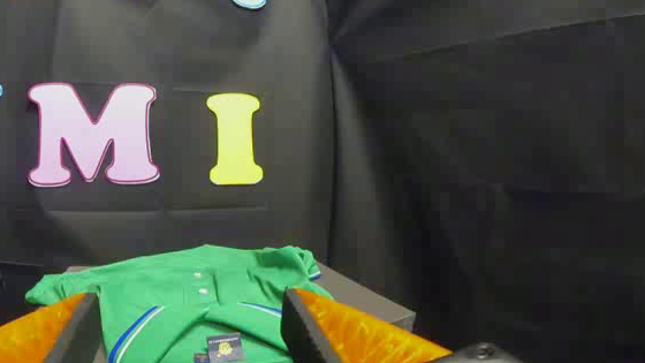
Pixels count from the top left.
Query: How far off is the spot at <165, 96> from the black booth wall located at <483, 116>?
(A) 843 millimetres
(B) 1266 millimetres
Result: A
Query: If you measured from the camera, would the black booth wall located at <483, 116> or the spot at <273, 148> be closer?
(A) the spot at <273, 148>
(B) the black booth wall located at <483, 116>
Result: B
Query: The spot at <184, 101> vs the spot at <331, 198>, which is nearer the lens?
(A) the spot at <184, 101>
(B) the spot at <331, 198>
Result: A
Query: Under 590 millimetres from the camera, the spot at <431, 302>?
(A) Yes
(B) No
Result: B
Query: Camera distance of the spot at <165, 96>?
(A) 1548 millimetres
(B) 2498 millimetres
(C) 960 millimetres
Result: C
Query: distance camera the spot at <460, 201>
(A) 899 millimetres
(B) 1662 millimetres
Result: A
